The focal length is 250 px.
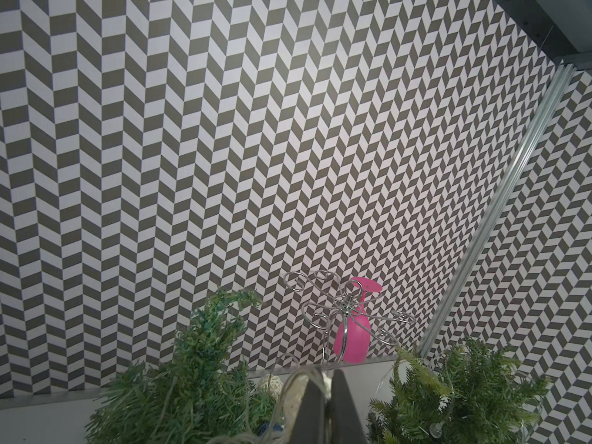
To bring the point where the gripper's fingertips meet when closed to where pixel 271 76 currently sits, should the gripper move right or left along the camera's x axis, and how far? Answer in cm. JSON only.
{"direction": "left", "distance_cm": 4.5}

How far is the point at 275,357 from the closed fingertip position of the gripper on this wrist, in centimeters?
67.0

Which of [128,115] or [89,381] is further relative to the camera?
[89,381]

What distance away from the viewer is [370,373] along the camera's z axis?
2.489ft

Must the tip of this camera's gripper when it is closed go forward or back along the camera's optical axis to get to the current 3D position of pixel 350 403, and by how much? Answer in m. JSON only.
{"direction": "back", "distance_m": 0.023}

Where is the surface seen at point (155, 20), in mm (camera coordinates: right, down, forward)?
(-194, -262, 361)

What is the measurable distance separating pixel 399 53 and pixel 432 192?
0.34m

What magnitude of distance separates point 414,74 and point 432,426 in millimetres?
588

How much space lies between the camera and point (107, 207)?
16.87 inches

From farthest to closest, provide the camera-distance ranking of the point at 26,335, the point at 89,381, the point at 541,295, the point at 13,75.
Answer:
the point at 541,295 → the point at 89,381 → the point at 26,335 → the point at 13,75

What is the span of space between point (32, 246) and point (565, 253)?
43.65 inches

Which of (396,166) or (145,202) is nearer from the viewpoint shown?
(145,202)

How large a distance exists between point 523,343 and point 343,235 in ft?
1.89

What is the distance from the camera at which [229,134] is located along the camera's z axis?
1.462 ft

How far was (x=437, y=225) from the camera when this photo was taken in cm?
70.9

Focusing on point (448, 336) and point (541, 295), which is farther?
point (448, 336)

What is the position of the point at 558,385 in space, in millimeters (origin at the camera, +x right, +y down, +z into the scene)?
(646, 377, 566)

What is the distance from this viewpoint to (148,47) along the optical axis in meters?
0.37

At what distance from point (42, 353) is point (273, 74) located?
2.067 feet

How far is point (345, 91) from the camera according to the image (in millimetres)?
479

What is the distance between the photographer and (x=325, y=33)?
42.9 centimetres

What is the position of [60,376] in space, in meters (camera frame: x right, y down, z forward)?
(-0.457, 0.280, 0.501)

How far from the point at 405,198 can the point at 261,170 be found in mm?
379

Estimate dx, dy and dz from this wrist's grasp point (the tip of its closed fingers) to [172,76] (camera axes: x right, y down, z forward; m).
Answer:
(-0.191, -0.258, 0.296)

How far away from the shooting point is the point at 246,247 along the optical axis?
54.0cm

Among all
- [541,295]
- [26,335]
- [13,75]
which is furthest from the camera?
[541,295]

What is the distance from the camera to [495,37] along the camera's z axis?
1.748 ft
